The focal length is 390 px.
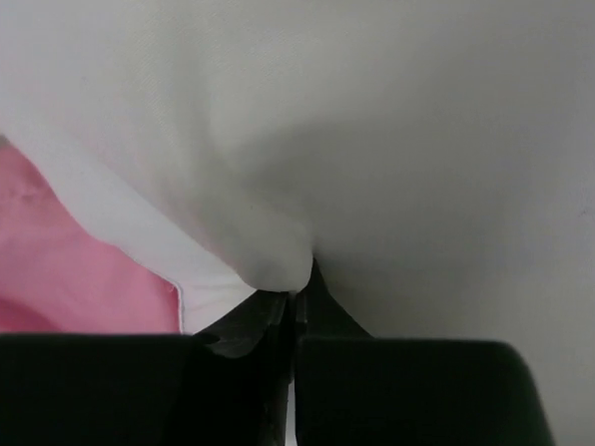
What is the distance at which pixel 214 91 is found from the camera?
121 millimetres

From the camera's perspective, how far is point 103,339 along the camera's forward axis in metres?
0.034

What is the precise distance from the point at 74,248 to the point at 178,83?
104 mm

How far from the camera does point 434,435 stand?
29 mm

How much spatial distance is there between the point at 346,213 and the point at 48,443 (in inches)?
4.60

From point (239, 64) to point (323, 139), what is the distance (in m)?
0.035

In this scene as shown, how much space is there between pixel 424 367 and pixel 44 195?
193 mm

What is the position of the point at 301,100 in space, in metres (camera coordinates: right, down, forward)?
(0.001, -0.038, 0.122)

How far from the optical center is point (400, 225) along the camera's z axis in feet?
0.458

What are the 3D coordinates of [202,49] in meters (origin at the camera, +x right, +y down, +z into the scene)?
(-0.028, -0.052, 0.117)

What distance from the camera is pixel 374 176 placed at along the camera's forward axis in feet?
0.432

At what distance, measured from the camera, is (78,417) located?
0.100 feet

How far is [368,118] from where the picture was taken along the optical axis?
0.402 ft

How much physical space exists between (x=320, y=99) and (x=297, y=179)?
0.092 ft

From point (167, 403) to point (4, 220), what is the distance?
0.624 feet

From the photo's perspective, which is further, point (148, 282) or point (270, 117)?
point (148, 282)

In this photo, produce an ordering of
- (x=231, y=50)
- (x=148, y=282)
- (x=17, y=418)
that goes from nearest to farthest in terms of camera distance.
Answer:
1. (x=17, y=418)
2. (x=231, y=50)
3. (x=148, y=282)

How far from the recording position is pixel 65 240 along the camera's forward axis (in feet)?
0.592

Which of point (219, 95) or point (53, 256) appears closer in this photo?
point (219, 95)

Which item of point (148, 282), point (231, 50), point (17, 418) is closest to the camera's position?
point (17, 418)

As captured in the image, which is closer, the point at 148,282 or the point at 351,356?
the point at 351,356

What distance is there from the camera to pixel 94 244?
0.182 m

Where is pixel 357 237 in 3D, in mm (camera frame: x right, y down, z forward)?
(22, 5, 143)
